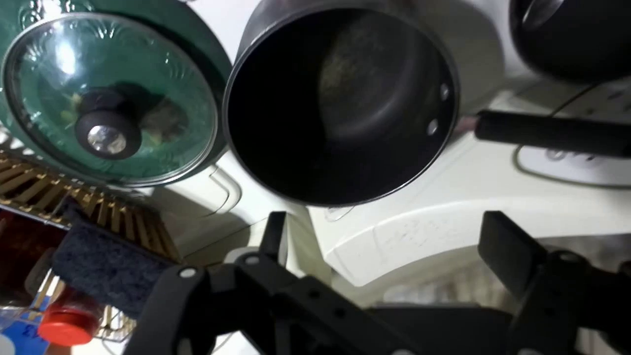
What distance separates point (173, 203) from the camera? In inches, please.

19.6

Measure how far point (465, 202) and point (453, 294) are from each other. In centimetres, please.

33.8

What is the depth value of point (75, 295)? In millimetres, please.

486

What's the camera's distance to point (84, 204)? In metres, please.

0.442

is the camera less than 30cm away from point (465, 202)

No.

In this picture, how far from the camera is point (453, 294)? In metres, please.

0.684

